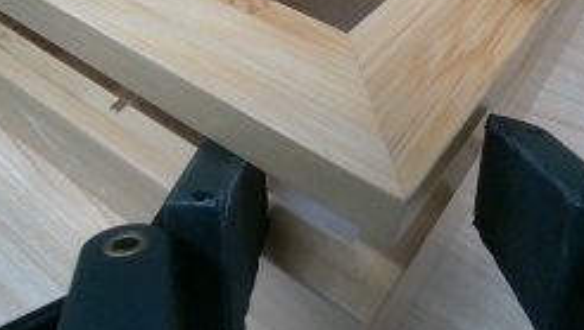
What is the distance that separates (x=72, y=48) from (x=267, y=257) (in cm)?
5.7

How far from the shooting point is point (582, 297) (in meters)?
0.073

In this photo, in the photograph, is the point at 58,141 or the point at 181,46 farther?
the point at 58,141

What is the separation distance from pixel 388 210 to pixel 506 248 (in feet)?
0.095

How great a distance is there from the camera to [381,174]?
0.071m

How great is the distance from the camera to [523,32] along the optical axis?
0.087 meters

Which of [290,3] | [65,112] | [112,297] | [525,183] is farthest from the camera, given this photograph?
[290,3]

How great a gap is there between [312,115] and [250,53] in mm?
17

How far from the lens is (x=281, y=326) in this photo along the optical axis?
0.146 m

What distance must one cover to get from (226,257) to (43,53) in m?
0.091

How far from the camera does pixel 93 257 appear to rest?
2.58 inches

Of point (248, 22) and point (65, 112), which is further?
point (65, 112)

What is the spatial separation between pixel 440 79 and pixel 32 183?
18.3 centimetres

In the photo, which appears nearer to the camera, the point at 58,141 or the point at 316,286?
the point at 316,286

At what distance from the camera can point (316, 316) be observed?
10.0 cm

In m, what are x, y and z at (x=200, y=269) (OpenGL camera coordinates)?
(-0.013, -0.015, -0.075)

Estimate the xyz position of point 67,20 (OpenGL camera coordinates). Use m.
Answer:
(-0.041, 0.026, -0.094)

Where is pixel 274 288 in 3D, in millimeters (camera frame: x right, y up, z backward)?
(-3, -25, -107)

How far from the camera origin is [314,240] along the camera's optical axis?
0.303 ft

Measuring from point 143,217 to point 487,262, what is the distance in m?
0.116

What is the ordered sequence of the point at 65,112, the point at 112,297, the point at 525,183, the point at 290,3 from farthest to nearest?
the point at 290,3 → the point at 65,112 → the point at 525,183 → the point at 112,297

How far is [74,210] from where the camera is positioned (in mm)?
203

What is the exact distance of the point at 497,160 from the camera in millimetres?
88
